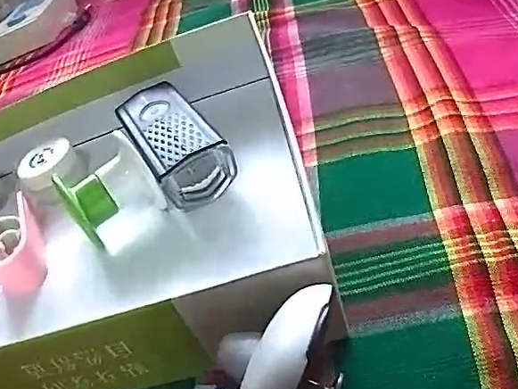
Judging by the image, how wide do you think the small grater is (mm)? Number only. 26
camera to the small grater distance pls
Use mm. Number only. 189
